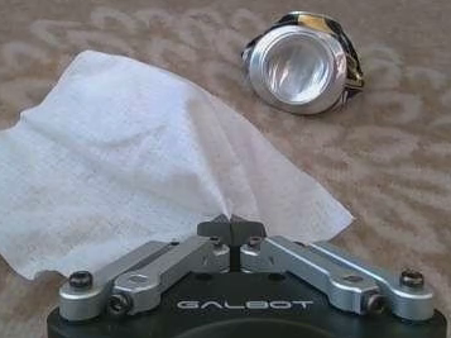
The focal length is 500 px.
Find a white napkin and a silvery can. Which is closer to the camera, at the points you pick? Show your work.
White napkin: pixel (121, 158), depth ≈ 25.9 cm
Silvery can: pixel (302, 63), depth ≈ 33.9 cm
Comparison: 25.9 < 33.9
Answer: white napkin
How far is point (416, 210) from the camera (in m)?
0.277
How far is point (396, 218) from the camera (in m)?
0.269
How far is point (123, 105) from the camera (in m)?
0.279
